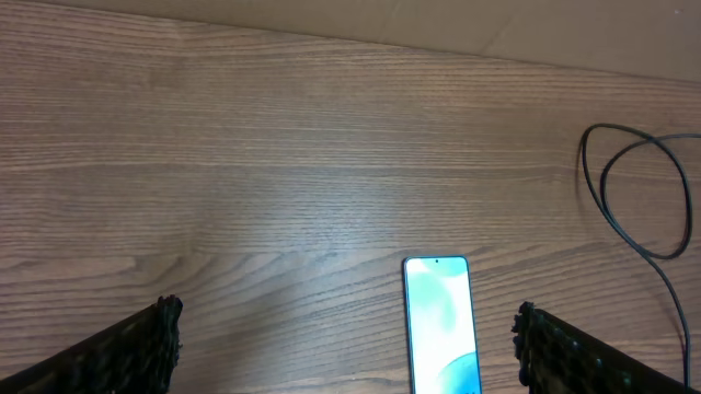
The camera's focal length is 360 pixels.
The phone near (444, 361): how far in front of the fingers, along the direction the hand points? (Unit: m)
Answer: approximately 0.183 m
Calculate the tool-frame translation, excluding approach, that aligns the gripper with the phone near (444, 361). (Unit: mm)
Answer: 96 mm right, then 240 mm down
